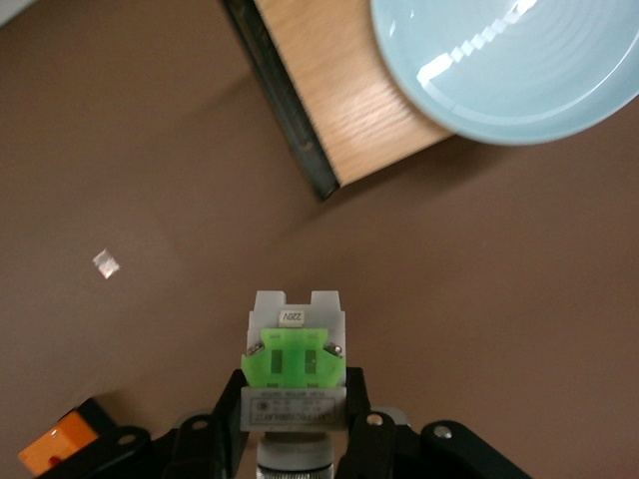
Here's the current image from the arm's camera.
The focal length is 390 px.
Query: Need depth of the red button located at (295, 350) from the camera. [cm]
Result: About 13.2 cm
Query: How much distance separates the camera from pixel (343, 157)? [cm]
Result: About 27.3 cm
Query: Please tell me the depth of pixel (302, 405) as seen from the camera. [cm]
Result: About 12.7 cm
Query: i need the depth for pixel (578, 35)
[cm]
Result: About 24.0 cm
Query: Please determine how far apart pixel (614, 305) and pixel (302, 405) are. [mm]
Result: About 457 mm
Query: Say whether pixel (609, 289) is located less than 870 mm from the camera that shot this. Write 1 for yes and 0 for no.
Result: 1
